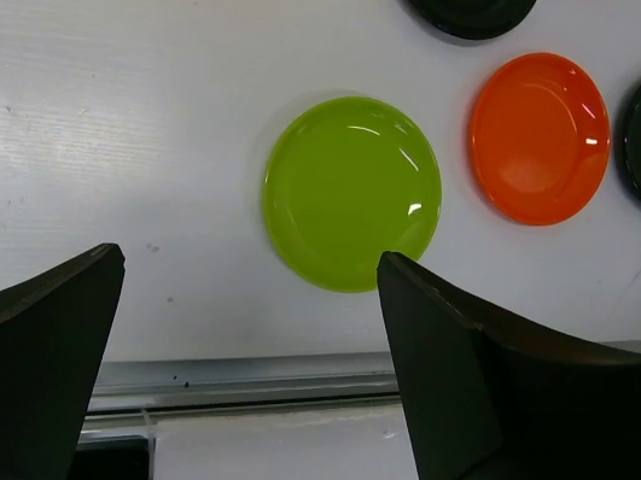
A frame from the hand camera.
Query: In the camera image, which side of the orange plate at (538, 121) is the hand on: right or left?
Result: left
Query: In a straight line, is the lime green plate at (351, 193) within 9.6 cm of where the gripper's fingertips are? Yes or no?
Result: no
